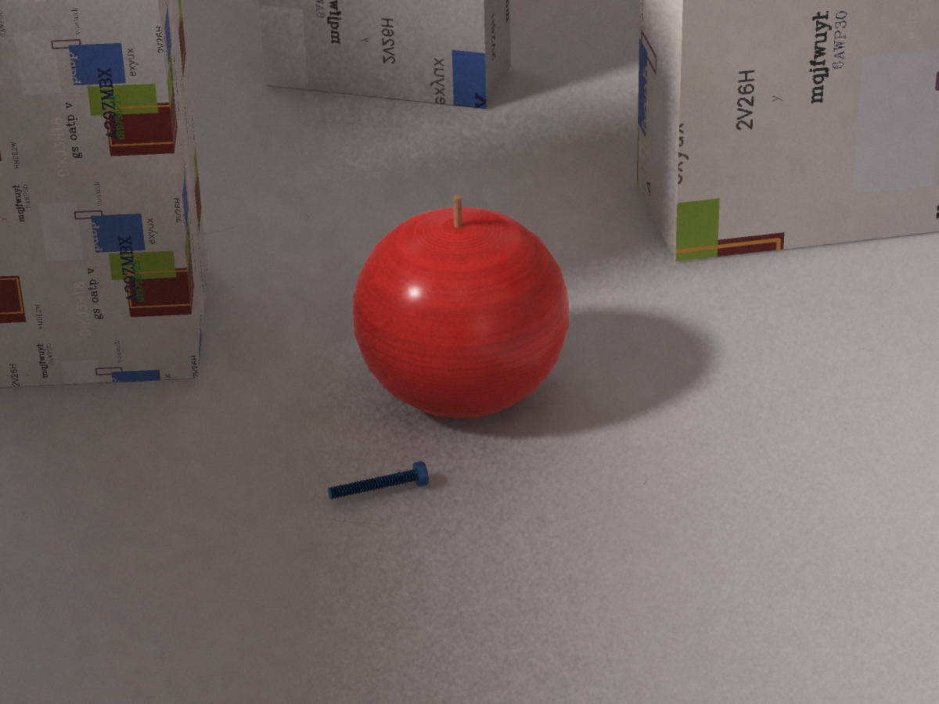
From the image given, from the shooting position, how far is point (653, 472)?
2.366 ft

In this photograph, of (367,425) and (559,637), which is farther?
(367,425)

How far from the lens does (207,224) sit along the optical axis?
85.5 centimetres

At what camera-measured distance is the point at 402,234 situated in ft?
2.389

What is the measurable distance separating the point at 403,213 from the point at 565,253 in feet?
0.216

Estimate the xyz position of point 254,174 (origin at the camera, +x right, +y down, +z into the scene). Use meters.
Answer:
(-0.081, -0.067, 0.885)

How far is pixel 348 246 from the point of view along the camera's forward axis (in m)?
0.840

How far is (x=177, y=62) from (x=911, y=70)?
0.818 feet

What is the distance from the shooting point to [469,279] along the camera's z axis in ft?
2.328

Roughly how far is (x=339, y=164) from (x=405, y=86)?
5.7cm

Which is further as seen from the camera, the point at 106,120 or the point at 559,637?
the point at 106,120

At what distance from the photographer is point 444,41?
91.3 centimetres

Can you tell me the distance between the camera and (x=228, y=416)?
2.467 ft

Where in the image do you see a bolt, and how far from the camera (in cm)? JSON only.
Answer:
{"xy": [383, 482], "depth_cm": 71.3}

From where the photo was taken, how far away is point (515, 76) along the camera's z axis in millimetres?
949

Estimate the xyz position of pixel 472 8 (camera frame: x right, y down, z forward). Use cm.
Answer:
(0.1, -13.2, 90.2)

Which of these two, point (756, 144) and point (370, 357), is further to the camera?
point (756, 144)

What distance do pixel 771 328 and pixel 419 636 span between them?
0.194m
